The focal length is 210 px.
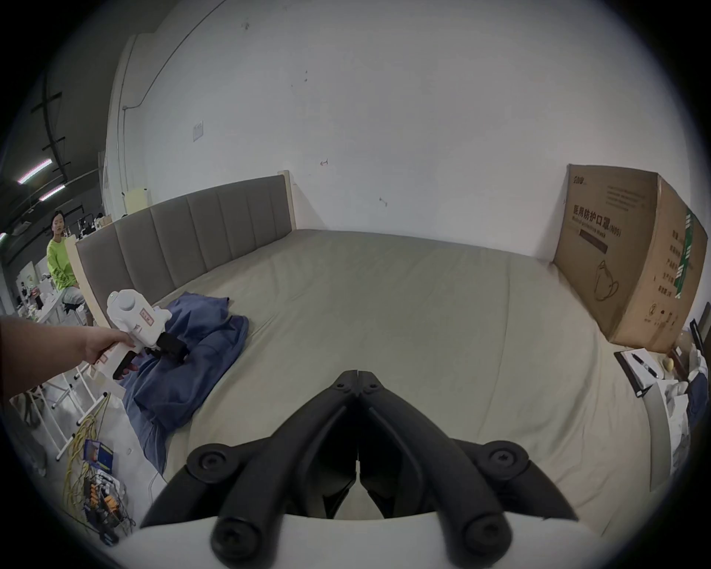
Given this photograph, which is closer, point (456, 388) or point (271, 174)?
point (456, 388)

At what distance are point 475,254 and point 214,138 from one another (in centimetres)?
205.7

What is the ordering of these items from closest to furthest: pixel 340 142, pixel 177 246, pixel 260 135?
pixel 177 246
pixel 340 142
pixel 260 135

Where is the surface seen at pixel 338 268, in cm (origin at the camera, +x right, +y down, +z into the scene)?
(-5.7, -5.7, 71.8)

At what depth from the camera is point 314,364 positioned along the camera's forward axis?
36.6cm

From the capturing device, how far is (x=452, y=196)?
2.841 ft

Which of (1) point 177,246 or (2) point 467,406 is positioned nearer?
(2) point 467,406

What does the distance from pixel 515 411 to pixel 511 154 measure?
0.985 m

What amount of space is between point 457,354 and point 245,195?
3.531ft

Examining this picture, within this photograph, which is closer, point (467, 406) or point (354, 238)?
point (467, 406)

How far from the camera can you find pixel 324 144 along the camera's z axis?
3.220 ft

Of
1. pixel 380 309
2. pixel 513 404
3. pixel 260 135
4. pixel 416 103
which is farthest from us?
pixel 260 135

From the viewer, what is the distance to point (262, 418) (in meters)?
0.265

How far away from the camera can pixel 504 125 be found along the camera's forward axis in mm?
591

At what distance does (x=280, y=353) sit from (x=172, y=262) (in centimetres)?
64.5

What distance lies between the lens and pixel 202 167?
1.423 m

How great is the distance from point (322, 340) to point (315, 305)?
0.425 ft

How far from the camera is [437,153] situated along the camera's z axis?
0.796m

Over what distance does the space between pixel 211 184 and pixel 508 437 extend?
7.488 ft

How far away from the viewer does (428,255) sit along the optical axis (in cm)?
79.1

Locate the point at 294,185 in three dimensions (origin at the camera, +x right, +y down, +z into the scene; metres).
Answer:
(-0.378, -0.617, 1.180)

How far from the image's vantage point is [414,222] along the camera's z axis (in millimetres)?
1003

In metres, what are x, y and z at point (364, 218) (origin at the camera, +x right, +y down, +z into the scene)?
(0.053, -0.362, 1.103)
